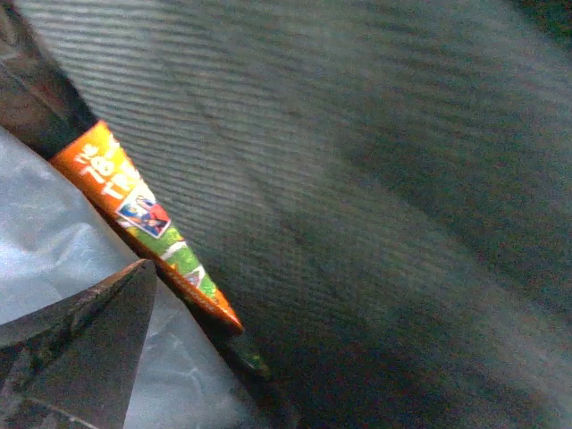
The point at (x=47, y=314) sits three inches from the camera.
Seen from the camera, the point at (x=65, y=378) lies at a depth of three inches.
Along the camera's viewing axis, the point at (x=97, y=407) is four inches out.
The distance of the point at (x=47, y=314) from the point at (x=29, y=390) is about one inch.
Looking through the camera, the point at (x=73, y=380) is about three inches away.
